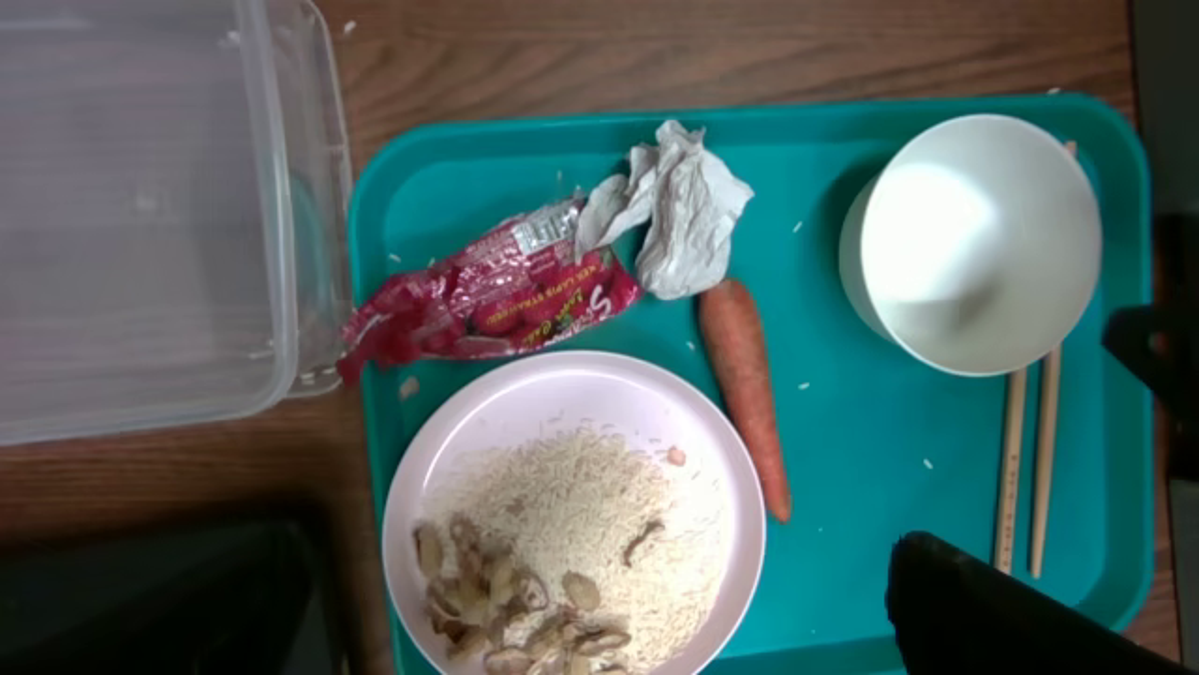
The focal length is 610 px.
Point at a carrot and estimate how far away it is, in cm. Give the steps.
Position in the image: (731, 321)
Edge pixels: (719, 285), (786, 519)
Apparent span = sqrt((786 - 719)^2 + (519 - 285)^2) = 243 px
Real span ≈ 12.5 cm
Depth = focal length * real span / apparent span = 610 * 12.5 / 243 = 31.4 cm
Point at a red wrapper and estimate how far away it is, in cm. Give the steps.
Position in the image: (506, 299)
Edge pixels: (339, 371), (602, 248)
Apparent span = sqrt((602 - 339)^2 + (371 - 248)^2) = 290 px
Real span ≈ 12.9 cm
Depth = focal length * real span / apparent span = 610 * 12.9 / 290 = 27.1 cm
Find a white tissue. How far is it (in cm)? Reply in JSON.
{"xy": [680, 190], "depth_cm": 25.3}
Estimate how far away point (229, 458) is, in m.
0.299
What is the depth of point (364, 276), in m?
0.286
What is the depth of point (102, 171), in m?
0.282
